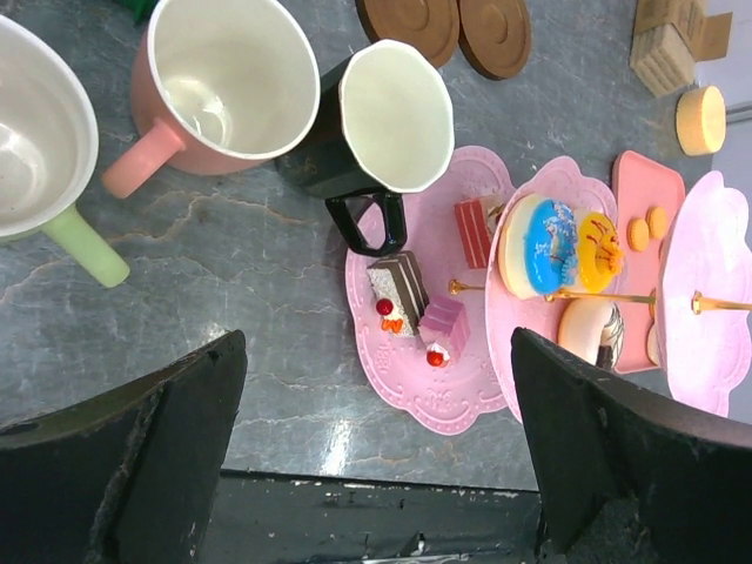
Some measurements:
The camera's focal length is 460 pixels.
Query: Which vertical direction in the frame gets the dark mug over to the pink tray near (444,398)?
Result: down
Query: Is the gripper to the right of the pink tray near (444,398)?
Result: no
